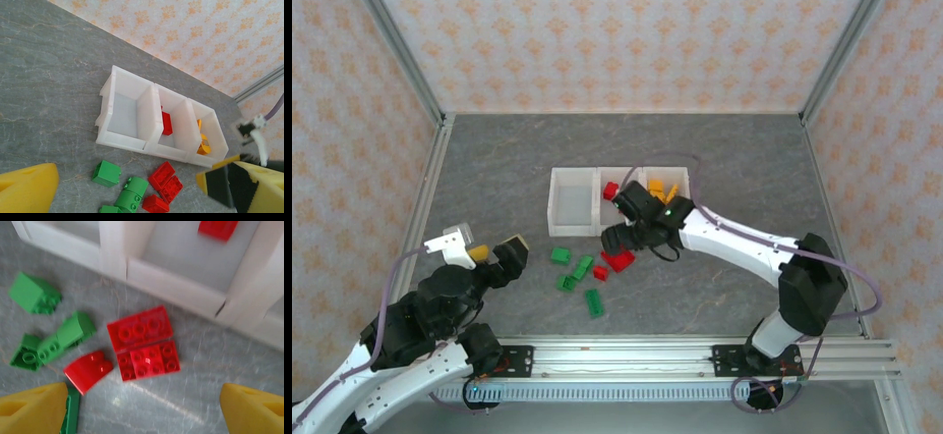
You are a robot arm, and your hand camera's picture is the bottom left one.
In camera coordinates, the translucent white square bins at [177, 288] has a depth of 156 mm.
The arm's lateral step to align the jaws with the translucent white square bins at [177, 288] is 30 mm to the right.
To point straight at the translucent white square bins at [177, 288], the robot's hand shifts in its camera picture up.
